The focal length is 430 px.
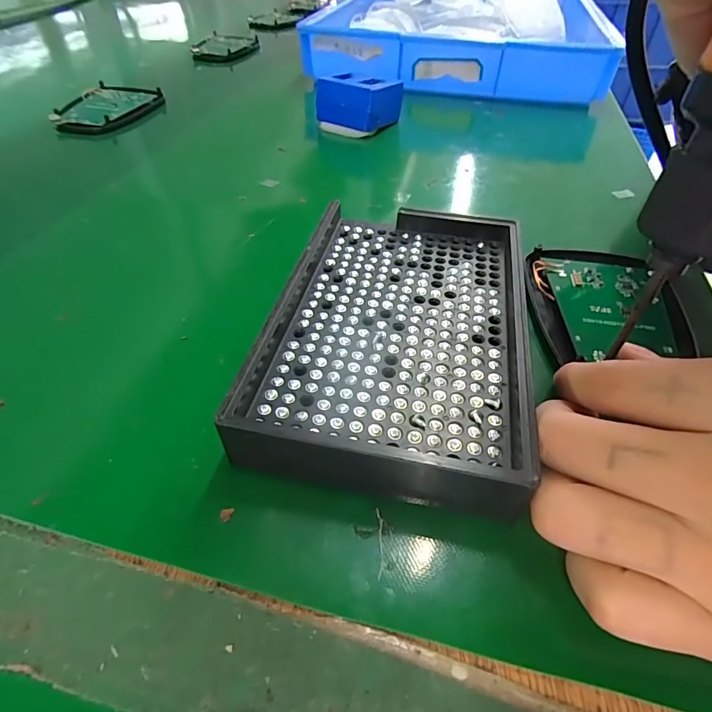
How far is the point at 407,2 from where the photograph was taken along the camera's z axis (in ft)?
1.890

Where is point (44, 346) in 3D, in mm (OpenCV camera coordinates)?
(-835, -26, 1162)

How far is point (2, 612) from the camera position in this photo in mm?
110

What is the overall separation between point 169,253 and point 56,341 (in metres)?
0.414

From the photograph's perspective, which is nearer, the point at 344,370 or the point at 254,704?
the point at 254,704

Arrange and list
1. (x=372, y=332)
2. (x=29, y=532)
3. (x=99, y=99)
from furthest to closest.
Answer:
(x=99, y=99), (x=372, y=332), (x=29, y=532)

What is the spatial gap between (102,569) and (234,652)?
0.044 meters

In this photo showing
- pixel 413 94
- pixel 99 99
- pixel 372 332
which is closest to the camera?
pixel 372 332

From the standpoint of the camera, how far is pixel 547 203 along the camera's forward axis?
0.427 m

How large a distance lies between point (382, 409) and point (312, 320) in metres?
0.050

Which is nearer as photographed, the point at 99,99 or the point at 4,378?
the point at 99,99

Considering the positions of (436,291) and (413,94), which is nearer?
(436,291)

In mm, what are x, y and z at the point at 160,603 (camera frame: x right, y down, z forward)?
(-50, 64, 112)

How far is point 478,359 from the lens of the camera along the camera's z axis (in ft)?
0.505

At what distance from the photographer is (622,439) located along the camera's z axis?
4.21 inches

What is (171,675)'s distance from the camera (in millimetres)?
101

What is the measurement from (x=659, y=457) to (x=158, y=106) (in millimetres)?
452

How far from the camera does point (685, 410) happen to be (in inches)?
4.07

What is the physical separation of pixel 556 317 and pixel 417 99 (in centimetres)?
33.1

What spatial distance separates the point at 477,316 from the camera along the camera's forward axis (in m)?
0.170

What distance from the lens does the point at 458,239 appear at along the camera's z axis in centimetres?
20.9

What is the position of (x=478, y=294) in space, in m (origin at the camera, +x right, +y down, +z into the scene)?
(0.051, -0.026, 0.181)

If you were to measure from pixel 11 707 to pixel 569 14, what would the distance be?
3.916 ft
